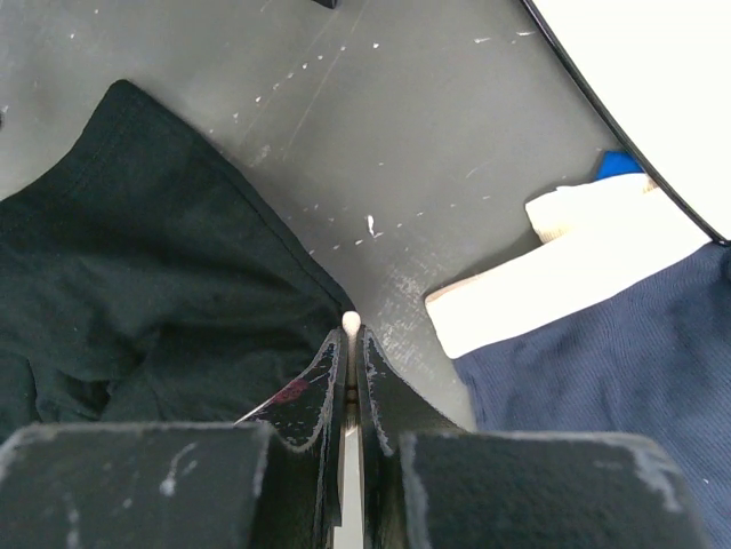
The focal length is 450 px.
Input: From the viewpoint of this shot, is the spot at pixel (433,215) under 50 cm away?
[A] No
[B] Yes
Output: [B] Yes
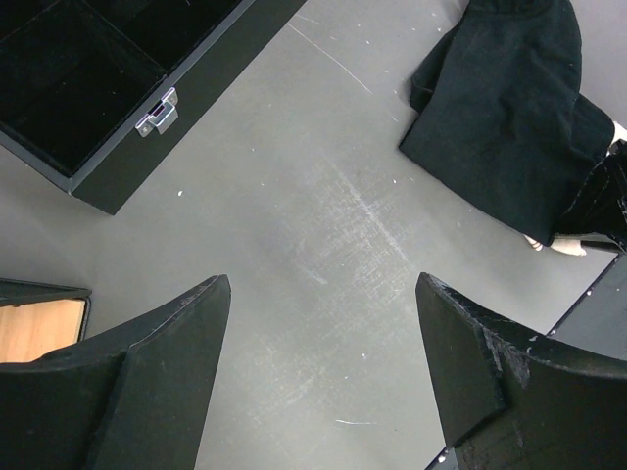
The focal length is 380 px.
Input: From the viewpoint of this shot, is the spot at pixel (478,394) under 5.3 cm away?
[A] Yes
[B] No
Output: [B] No
